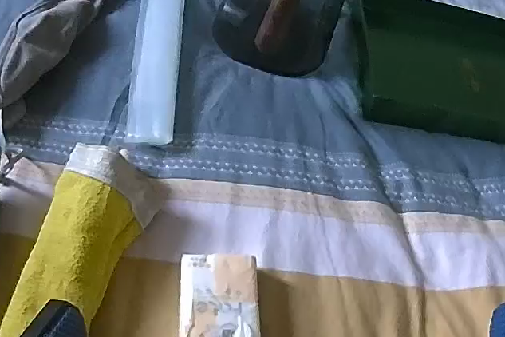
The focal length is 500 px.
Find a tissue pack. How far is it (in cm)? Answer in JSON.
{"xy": [220, 306], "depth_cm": 34.2}
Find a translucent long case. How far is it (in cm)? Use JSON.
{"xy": [157, 50], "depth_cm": 49.9}
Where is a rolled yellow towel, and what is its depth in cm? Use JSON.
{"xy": [71, 254], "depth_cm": 32.9}
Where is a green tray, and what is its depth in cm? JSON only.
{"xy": [473, 75], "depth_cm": 61.0}
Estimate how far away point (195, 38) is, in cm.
53.8
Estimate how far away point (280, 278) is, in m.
0.388
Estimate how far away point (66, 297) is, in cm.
31.4
